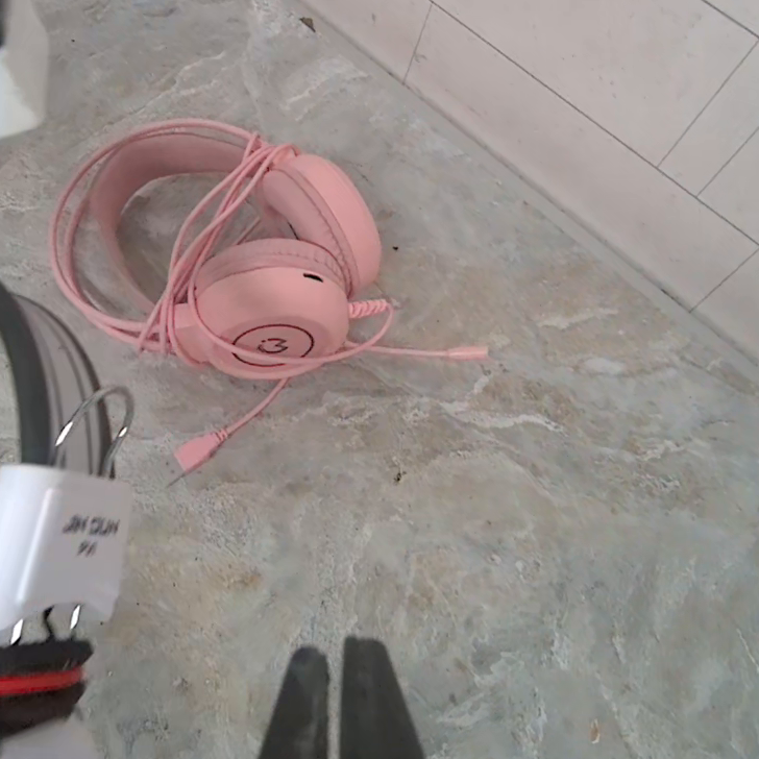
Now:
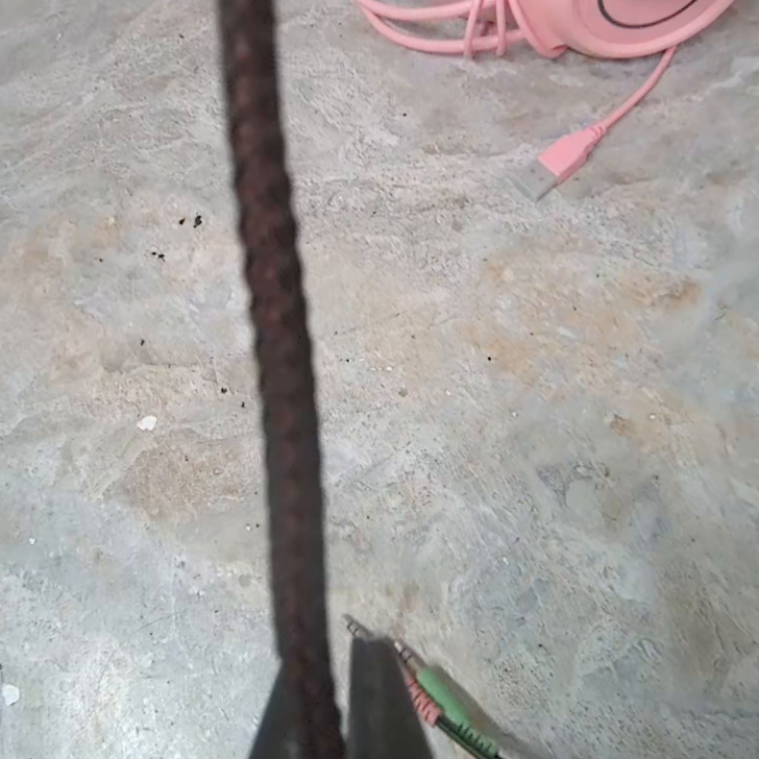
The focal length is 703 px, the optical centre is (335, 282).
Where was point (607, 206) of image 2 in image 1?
[215, 500]
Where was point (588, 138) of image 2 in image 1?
[215, 440]
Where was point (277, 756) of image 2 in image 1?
on the gripper
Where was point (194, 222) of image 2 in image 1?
out of view
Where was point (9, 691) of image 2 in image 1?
out of view
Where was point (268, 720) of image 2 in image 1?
on the gripper
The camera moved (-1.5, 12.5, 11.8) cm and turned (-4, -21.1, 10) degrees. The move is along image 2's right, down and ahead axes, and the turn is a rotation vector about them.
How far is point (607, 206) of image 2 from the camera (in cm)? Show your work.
In image 1: (215, 500)
Lens distortion: small, but non-square pixels can throw off triangulation
Depth by eye ≈ 32.2 cm
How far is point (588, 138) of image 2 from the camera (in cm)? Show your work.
In image 1: (215, 440)
Lens distortion: small, but non-square pixels can throw off triangulation
Depth by eye ≈ 33.1 cm
